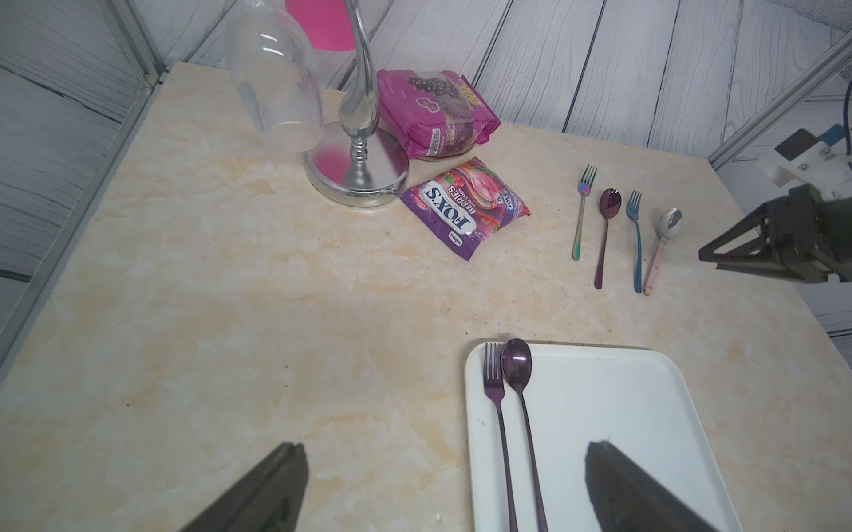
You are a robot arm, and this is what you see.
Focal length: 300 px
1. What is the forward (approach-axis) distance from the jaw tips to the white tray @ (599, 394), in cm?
19.6cm
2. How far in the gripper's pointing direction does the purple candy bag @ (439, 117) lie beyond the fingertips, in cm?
40.0cm
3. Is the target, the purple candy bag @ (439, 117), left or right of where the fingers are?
right
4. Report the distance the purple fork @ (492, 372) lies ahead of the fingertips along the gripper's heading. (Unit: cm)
18.6cm
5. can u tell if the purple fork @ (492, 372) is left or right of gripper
right
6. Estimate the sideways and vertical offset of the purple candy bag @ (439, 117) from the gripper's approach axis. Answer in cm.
right: 1.1cm and up: 8.5cm
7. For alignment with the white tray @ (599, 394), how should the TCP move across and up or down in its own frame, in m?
right: 0.200m and down: 0.192m
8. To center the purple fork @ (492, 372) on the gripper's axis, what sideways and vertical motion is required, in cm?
right: 6.7cm and down: 14.9cm
